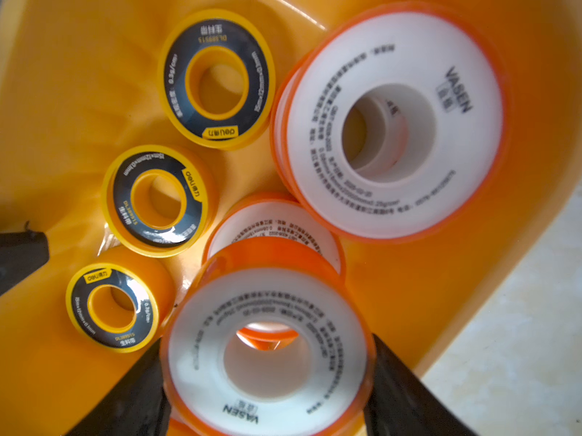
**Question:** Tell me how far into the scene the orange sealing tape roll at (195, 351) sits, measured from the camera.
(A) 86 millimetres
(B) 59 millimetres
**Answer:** (A) 86 millimetres

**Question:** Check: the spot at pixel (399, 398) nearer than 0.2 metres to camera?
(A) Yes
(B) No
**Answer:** (A) Yes

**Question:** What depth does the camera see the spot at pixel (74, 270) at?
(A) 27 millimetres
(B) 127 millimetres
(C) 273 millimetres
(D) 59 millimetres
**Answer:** (B) 127 millimetres

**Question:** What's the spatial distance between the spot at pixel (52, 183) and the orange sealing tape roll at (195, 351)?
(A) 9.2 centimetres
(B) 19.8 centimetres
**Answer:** (A) 9.2 centimetres

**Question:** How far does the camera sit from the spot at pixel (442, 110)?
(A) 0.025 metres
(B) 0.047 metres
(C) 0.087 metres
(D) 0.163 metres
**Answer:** (C) 0.087 metres

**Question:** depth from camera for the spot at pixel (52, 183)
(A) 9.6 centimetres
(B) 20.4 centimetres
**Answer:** (A) 9.6 centimetres

